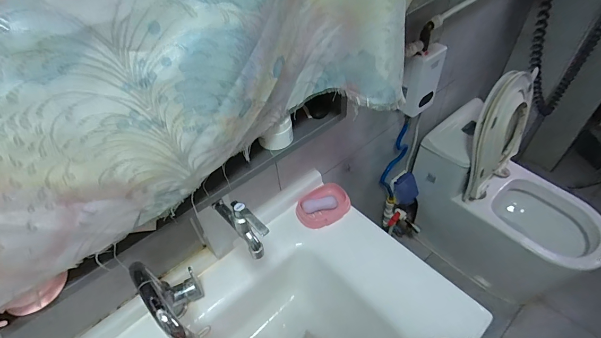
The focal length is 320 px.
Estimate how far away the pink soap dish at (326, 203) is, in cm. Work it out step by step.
Edges: (298, 220), (346, 193)
Physical size ≈ 13.8 cm
Size in pixels = √((346 - 298)² + (220 - 193)²) = 55 px
Distance = focal length · physical size / size in pixels = 320 · 13.8 / 55 = 80.3 cm
